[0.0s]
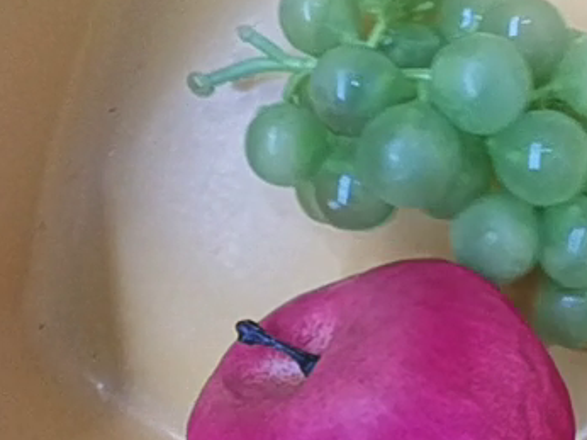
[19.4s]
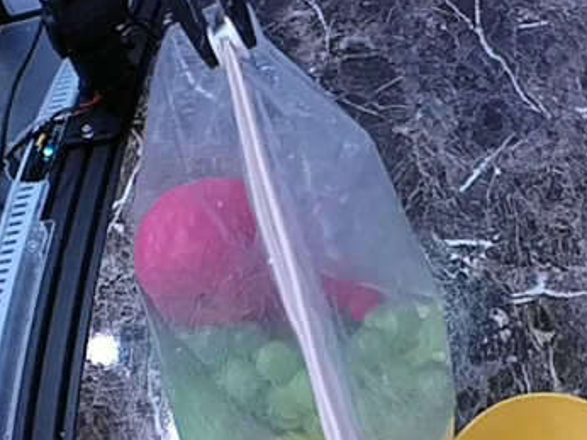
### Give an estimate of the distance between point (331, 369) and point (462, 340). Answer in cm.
32.7

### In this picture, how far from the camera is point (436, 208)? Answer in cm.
48.0

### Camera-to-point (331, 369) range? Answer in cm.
10.7

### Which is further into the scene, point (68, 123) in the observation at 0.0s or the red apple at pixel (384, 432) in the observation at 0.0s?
point (68, 123) in the observation at 0.0s

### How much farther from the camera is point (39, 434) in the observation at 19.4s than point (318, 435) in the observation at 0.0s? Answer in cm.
33.7

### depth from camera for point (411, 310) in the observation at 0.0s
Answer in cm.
8.8

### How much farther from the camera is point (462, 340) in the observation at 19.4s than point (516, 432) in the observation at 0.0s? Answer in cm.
33.3

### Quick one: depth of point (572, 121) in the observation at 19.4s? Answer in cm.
51.5

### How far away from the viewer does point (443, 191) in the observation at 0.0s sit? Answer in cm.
11.0

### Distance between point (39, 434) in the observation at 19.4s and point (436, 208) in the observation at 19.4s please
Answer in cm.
37.6

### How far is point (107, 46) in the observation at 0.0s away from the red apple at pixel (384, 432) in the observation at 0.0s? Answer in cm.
13.1

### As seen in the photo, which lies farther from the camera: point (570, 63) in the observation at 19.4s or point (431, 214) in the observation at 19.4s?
point (570, 63) in the observation at 19.4s

